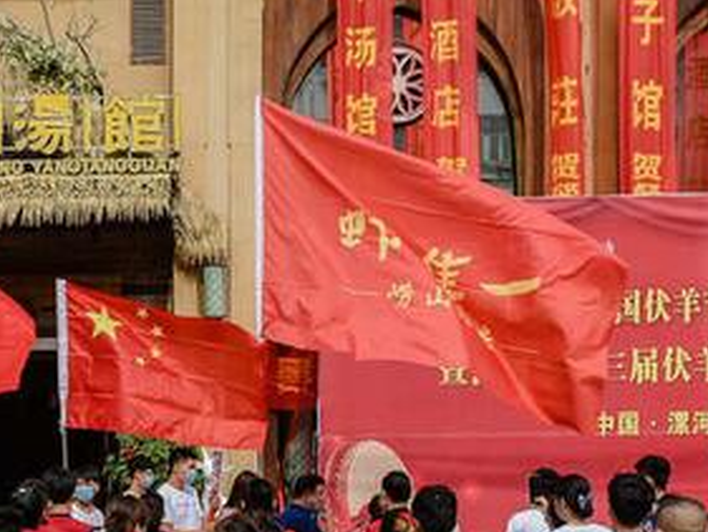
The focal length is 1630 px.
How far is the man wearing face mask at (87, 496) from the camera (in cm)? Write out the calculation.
Edge pixels: (83, 471), (89, 528)
True size ≈ 35.4 cm
Size in pixels = √((89 − 83)² + (528 − 471)²) = 57 px
Distance = focal length × true size ÷ size in pixels = 1630 × 35.4 ÷ 57 = 1012.3 cm
